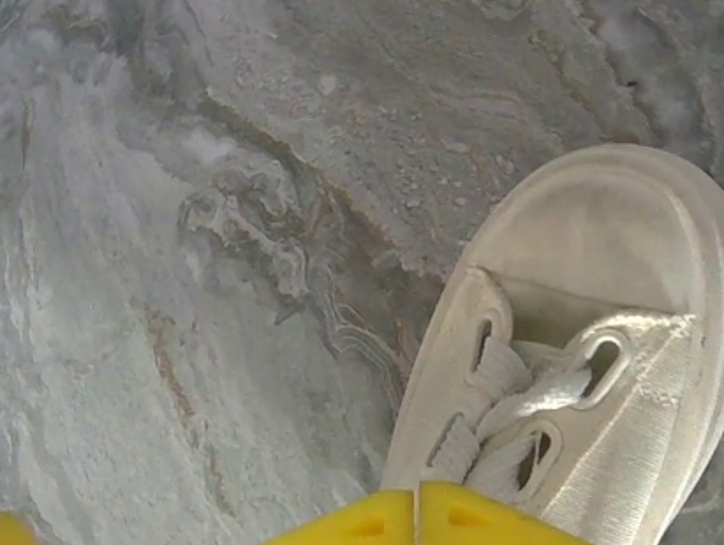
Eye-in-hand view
In this image, is the sneaker located at column 599, row 350 over 80 millimetres away from the camera?

yes

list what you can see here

shoe, marbled grey surface, yellow gripper tips

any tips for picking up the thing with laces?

Grip it by a firm edge of the upper and avoid snagging the laces.

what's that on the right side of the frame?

an off-white lace-up shoe

